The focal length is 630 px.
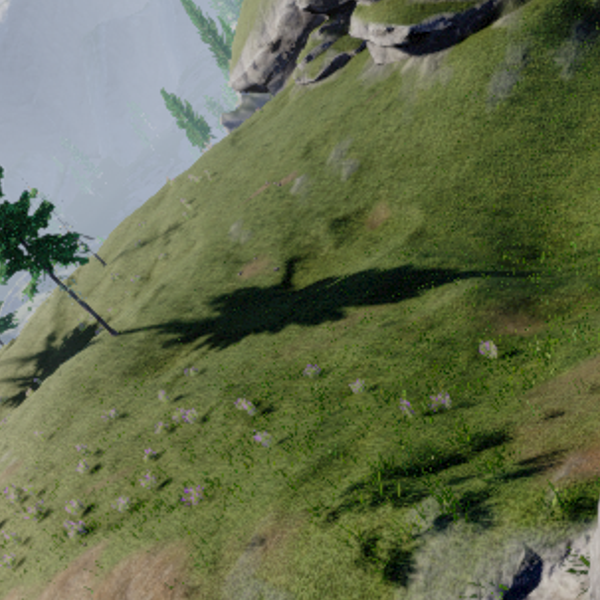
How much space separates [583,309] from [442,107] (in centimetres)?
1832

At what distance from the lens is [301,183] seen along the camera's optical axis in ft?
132

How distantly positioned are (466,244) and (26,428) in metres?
24.2

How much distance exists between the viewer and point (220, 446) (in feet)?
73.6

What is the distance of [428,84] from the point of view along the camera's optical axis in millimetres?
38045

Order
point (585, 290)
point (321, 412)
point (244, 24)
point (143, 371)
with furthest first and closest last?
point (244, 24), point (143, 371), point (585, 290), point (321, 412)

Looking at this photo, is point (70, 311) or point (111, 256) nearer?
point (70, 311)

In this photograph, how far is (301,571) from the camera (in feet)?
42.1

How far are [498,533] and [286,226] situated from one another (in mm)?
29010

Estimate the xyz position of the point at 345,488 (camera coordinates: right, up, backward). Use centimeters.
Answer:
(108, -448, -1447)

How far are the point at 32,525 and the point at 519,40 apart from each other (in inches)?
1285

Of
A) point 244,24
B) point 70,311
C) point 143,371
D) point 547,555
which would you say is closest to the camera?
point 547,555

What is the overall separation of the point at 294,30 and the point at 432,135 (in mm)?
24944

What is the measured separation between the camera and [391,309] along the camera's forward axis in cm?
2611

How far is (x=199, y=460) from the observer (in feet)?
73.3

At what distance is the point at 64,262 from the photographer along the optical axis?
115ft

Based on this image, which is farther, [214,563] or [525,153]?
[525,153]

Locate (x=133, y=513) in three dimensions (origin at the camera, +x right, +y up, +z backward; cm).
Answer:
(-558, -727, -2108)

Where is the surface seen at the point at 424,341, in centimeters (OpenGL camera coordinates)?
(448, -155, -2238)

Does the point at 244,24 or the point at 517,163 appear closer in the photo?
the point at 517,163

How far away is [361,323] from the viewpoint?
2558 cm

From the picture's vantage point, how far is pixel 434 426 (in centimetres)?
1618

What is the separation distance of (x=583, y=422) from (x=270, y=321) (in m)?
19.1
